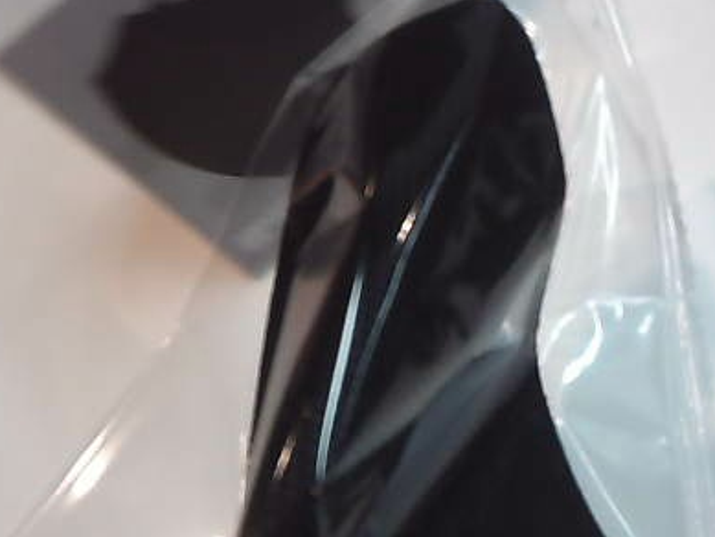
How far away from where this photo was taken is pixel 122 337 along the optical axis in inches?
12.37

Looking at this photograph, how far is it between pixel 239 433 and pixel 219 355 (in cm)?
3.1

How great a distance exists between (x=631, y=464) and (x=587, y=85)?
0.122 m

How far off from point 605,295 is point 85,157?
23.0 cm

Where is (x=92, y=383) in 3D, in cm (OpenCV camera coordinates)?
(-10.0, 4.3, 31.1)

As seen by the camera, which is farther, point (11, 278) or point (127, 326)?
point (11, 278)

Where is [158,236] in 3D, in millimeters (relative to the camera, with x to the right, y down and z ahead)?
(-78, -13, 327)

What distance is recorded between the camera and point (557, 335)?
24.3 cm

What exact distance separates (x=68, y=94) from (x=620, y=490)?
17.5 cm

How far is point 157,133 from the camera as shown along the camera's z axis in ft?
0.768

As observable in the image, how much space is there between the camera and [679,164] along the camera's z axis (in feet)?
0.826

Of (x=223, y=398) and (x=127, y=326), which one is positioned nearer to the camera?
(x=223, y=398)

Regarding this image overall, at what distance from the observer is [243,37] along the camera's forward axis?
8.88 inches

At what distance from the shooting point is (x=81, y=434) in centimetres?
30.4

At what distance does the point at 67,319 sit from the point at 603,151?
0.210 meters

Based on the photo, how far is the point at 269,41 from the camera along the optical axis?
23.0 cm

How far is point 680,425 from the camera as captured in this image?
0.221 metres

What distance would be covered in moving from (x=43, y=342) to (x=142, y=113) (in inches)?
5.60

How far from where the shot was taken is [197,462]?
0.278 metres

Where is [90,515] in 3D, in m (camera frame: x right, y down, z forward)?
(-0.093, 0.086, 0.286)

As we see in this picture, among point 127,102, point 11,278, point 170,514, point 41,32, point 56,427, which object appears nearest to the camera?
point 41,32

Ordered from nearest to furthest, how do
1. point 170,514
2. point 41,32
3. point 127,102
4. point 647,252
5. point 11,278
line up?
1. point 41,32
2. point 127,102
3. point 647,252
4. point 170,514
5. point 11,278

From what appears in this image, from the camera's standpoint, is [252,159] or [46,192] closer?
[252,159]
